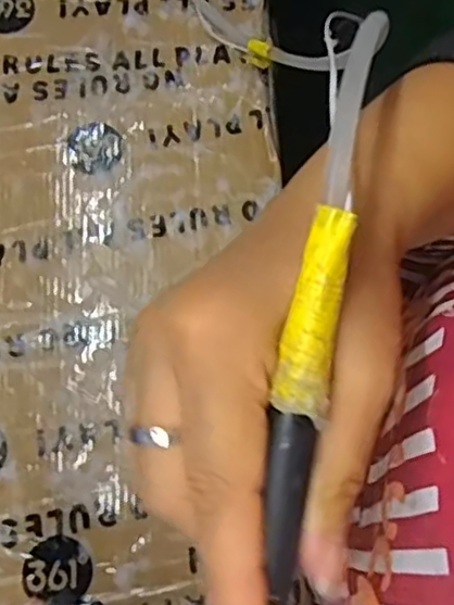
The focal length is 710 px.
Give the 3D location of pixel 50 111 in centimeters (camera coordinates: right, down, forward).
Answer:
(-10.7, -11.7, 42.4)

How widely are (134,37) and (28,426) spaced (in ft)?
0.799

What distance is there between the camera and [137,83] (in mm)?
430

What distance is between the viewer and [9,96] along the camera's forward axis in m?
0.426

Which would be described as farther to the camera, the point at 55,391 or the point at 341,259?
the point at 55,391

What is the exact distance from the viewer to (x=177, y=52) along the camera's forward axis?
0.437 meters

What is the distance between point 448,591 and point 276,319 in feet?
0.305

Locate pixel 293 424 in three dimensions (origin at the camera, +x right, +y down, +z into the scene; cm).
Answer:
(1.6, 2.9, 17.3)

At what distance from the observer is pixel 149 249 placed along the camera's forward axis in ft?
1.334

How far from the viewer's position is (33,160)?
0.417 m

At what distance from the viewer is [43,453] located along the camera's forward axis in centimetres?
38.2

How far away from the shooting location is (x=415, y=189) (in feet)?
0.706

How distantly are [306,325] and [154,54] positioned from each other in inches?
12.55

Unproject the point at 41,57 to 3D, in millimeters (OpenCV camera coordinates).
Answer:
(-115, -153, 431)

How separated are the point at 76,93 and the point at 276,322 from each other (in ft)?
1.002

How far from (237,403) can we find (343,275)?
0.039 metres

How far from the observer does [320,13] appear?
2.172 ft

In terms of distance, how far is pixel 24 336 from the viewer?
0.394 meters

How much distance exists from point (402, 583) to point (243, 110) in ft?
0.960
